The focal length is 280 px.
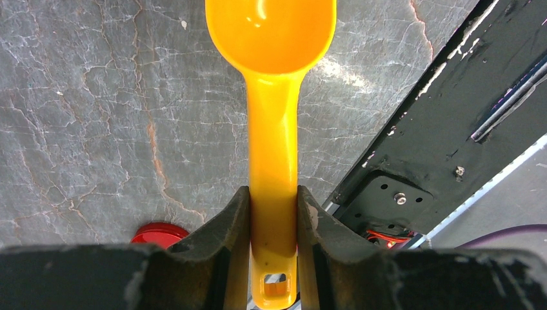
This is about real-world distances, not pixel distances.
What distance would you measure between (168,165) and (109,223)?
0.105 meters

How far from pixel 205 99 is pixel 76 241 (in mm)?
228

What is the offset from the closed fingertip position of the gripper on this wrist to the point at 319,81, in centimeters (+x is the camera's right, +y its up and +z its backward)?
(3.1, 7.1, -4.7)

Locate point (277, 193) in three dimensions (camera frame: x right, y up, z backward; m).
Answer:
(0.000, -0.017, -0.126)

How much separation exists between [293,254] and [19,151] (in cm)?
24.3

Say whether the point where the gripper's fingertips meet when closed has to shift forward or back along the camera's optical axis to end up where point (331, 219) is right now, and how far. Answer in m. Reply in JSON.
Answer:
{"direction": "back", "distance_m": 0.052}

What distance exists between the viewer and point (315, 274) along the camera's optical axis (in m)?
0.069

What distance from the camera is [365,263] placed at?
4.0 cm

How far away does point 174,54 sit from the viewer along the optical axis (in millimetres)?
183

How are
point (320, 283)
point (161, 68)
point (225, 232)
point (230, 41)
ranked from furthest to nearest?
1. point (161, 68)
2. point (230, 41)
3. point (225, 232)
4. point (320, 283)

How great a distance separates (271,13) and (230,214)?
0.098 meters

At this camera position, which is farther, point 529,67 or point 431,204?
point 431,204

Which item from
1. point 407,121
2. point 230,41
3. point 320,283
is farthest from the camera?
point 407,121

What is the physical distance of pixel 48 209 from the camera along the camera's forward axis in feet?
0.869

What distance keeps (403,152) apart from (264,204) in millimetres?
156

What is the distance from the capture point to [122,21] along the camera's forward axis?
17.1 cm

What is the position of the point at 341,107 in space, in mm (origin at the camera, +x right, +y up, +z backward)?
(48, 36, -209)

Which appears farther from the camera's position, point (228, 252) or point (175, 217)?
point (175, 217)

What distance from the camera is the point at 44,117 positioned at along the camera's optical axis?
0.682 feet

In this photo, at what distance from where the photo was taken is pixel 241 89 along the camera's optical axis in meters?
0.199

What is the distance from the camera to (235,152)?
0.757 feet

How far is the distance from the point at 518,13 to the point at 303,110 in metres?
0.147

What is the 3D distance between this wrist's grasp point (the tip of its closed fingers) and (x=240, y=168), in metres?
0.097

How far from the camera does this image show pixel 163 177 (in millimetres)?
245

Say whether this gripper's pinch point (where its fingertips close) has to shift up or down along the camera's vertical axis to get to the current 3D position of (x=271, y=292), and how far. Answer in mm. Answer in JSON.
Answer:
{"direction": "down", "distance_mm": 47}

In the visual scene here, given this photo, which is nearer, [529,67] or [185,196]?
[529,67]

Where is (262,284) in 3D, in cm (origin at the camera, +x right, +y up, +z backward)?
(-0.7, -6.1, -13.2)
